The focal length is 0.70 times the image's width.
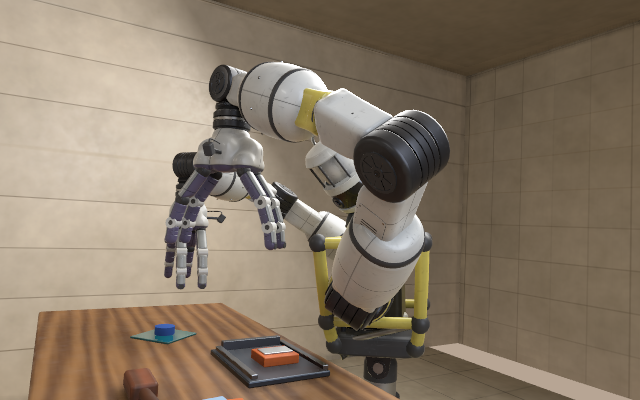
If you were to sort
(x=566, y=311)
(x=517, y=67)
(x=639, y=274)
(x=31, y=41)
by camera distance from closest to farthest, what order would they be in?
(x=31, y=41) → (x=639, y=274) → (x=566, y=311) → (x=517, y=67)

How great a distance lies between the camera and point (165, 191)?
3115 mm

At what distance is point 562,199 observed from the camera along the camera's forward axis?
3.708 meters

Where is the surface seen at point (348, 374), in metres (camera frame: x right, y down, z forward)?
(0.066, 0.405, 1.050)

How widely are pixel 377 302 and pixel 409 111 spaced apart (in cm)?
42.3

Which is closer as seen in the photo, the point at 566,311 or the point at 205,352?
the point at 205,352

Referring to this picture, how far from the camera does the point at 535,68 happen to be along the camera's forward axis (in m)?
4.001

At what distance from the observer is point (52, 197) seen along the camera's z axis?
2.772 meters

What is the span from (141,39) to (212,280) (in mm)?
1735

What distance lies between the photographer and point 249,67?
3451 millimetres

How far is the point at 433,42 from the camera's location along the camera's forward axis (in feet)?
12.692

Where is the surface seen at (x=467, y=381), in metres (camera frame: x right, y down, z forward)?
(1.106, 1.361, 3.390)

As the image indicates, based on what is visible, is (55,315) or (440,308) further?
(440,308)

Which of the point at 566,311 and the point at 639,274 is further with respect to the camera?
the point at 566,311

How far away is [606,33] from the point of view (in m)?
3.496

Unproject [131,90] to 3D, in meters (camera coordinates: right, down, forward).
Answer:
(-1.258, -0.731, 3.017)

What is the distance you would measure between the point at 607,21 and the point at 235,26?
276.1 cm

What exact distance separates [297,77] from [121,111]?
253.2cm

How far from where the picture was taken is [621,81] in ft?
11.086

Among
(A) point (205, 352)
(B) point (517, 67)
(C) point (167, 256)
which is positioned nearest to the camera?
(A) point (205, 352)

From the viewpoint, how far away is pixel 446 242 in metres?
4.481

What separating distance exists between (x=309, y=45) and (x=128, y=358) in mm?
3135

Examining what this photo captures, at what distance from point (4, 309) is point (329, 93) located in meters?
2.747
